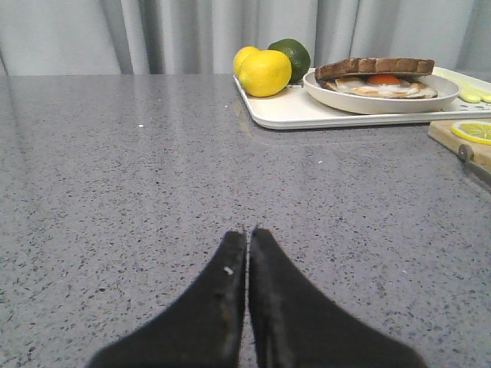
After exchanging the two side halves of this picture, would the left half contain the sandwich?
Yes.
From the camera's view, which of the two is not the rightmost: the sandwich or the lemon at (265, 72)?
The lemon.
